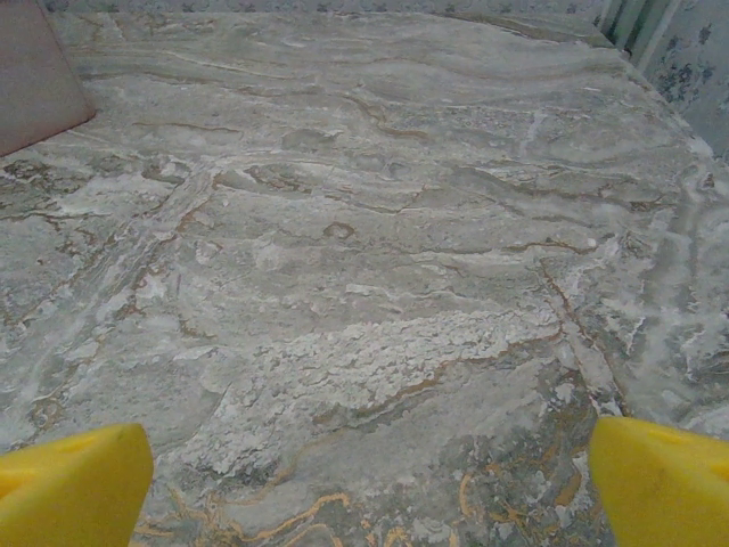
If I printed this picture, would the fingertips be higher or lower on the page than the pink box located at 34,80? Lower.
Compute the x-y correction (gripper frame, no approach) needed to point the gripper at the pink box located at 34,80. Left: 181 millimeters, up: 65 millimeters.
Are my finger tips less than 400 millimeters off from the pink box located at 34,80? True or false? True.
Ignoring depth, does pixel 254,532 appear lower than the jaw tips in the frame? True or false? True.
